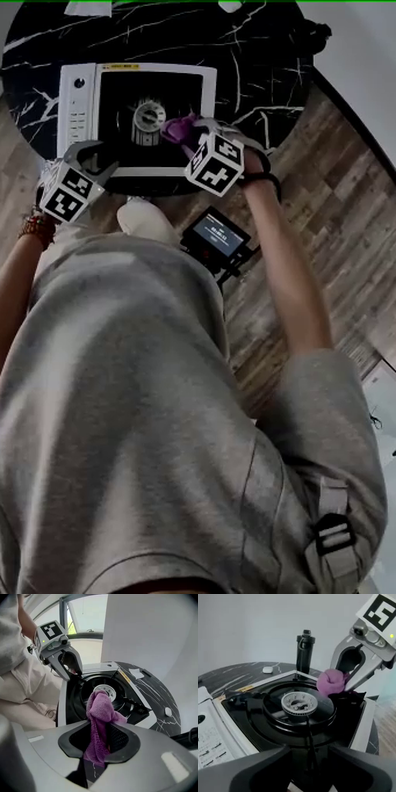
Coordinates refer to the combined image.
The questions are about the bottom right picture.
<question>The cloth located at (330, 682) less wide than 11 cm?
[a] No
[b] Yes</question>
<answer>b</answer>
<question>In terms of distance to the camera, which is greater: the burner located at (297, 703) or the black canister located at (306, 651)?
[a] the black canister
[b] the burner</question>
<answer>a</answer>
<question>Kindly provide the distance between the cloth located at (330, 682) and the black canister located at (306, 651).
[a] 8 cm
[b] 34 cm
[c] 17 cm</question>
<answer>b</answer>
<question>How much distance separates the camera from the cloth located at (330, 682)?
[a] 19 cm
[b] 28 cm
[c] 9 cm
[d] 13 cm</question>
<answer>a</answer>
